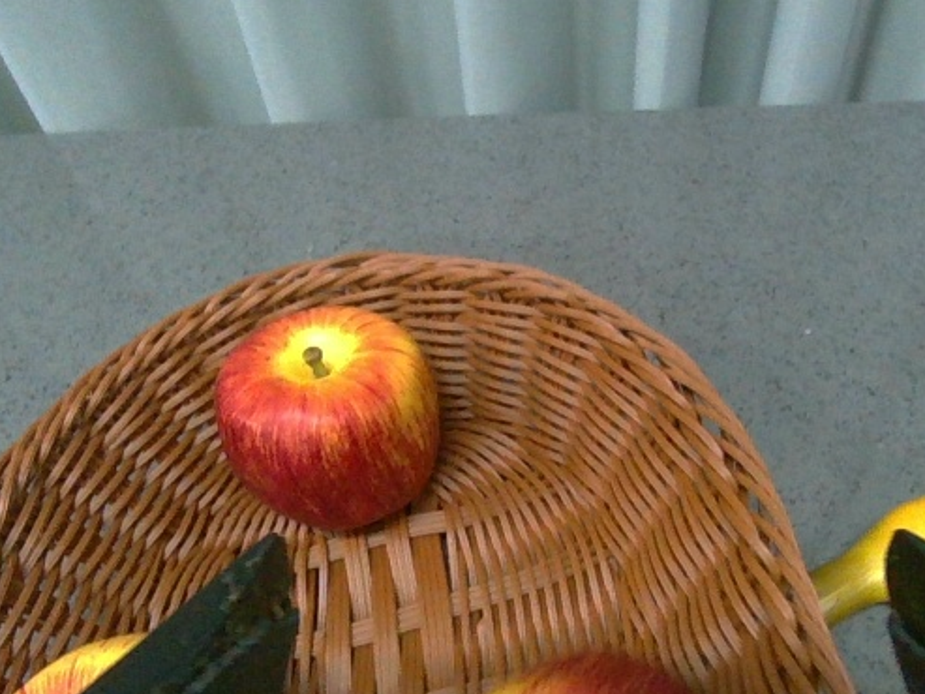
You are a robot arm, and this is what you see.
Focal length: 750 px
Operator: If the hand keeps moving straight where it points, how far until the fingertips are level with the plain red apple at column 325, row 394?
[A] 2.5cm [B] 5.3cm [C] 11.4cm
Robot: [C] 11.4cm
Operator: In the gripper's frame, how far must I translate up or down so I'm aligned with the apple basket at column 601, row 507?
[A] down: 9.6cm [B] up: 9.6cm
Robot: [A] down: 9.6cm
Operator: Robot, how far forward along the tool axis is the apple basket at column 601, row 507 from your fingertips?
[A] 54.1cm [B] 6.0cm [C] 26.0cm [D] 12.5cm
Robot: [D] 12.5cm
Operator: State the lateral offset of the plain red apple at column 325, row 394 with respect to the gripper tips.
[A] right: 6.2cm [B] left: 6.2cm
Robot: [B] left: 6.2cm
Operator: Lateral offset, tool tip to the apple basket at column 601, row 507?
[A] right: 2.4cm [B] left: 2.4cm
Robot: [A] right: 2.4cm
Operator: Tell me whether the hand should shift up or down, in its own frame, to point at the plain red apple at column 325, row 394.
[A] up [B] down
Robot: [B] down
